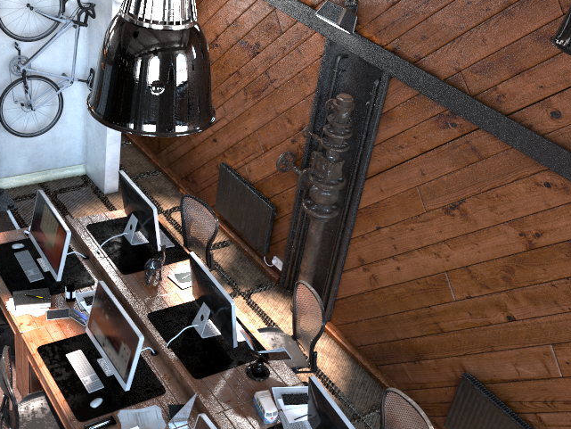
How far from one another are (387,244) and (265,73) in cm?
220

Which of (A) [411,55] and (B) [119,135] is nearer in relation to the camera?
(A) [411,55]

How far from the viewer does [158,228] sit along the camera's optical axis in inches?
274

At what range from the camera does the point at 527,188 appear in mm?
5625

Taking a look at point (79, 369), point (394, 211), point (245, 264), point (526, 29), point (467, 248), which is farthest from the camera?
point (245, 264)

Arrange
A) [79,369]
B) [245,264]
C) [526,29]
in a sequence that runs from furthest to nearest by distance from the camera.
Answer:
[245,264] > [79,369] > [526,29]

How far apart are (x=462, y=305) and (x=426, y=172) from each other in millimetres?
1105

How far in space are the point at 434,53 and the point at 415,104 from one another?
45 cm

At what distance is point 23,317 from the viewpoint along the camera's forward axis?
621 centimetres

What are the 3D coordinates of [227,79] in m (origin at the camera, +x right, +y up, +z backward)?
(-0.62, 1.43, -8.44)

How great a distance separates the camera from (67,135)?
927 cm

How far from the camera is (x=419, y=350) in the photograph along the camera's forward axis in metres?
6.87

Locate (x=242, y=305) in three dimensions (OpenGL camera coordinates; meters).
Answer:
(-0.43, -0.92, -7.98)

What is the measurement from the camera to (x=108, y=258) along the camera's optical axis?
704cm

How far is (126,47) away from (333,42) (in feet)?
15.4

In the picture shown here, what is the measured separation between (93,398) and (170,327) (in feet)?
3.19

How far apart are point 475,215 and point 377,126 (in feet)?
3.96

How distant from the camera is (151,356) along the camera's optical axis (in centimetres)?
607

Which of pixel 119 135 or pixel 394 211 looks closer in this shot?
pixel 394 211

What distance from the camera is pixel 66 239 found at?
6.33 metres

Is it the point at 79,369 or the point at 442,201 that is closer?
the point at 79,369

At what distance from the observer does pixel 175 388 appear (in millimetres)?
5826

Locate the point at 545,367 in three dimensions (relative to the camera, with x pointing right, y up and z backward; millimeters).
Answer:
(1908, -1118, -5808)
